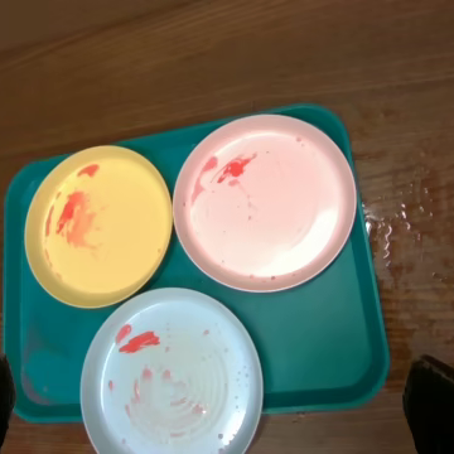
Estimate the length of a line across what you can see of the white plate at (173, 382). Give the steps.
Actual size ≈ 18.4 cm
Edges: (82, 371), (260, 371)
Size in the image = 260 - 82 = 178 px
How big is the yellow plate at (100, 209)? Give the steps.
Actual size ≈ 18.6 cm
Edges: (72, 304), (124, 148)
Size in the image = sqrt((124 - 72)^2 + (304 - 148)^2) = 164 px
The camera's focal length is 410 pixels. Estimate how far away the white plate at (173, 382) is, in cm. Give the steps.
Depth = focal length * actual size / size in the image = 410 * 18.4 / 178 = 42.4 cm
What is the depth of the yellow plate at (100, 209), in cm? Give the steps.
Depth = focal length * actual size / size in the image = 410 * 18.6 / 164 = 46.5 cm
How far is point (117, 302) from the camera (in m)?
0.440
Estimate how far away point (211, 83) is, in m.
0.484
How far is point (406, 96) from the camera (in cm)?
41.9
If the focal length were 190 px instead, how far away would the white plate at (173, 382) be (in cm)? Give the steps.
Depth = focal length * actual size / size in the image = 190 * 18.4 / 178 = 19.6 cm
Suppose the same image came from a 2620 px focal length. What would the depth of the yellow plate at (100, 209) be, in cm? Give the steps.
Depth = focal length * actual size / size in the image = 2620 * 18.6 / 164 = 297.1 cm
